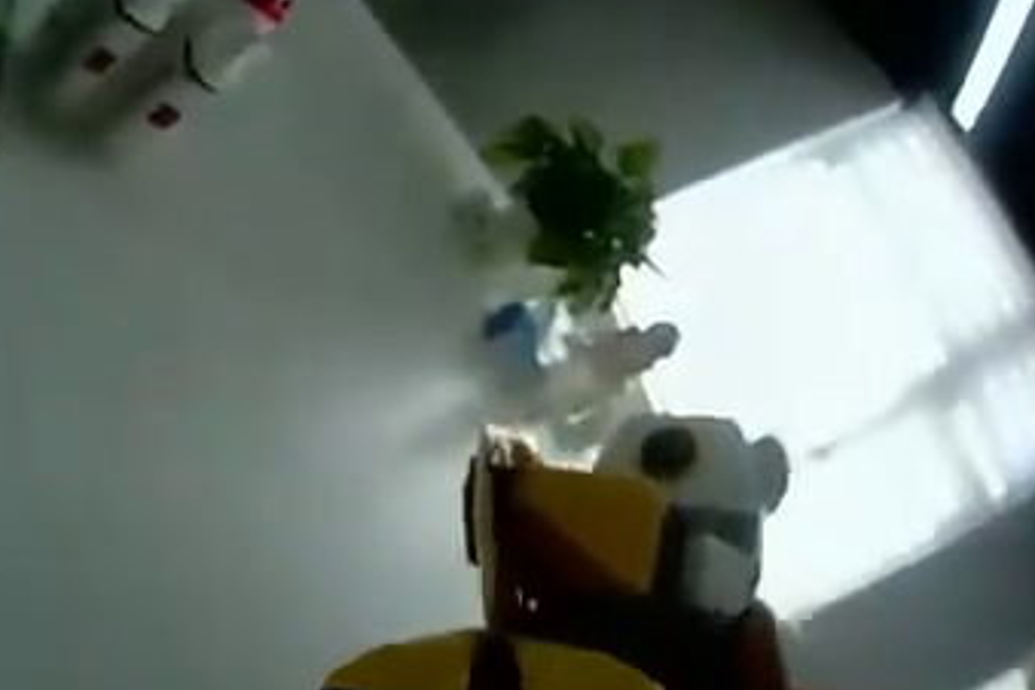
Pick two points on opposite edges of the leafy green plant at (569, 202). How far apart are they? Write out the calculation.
Physical span ≈ 34.0 cm
Endpoints: (566, 300), (573, 120)
Span in the image = sqrt((573 - 566)^2 + (300 - 120)^2) = 180 px
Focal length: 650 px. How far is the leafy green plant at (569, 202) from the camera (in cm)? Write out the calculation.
Distance from the camera = focal length * physical span / span in the image = 650 * 34.0 / 180 = 122.8 cm
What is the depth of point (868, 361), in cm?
222.5
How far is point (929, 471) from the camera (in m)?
2.09
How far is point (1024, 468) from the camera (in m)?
1.97
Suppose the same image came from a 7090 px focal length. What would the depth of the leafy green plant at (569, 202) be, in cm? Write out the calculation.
Distance from the camera = focal length * physical span / span in the image = 7090 * 34.0 / 180 = 1339.2 cm
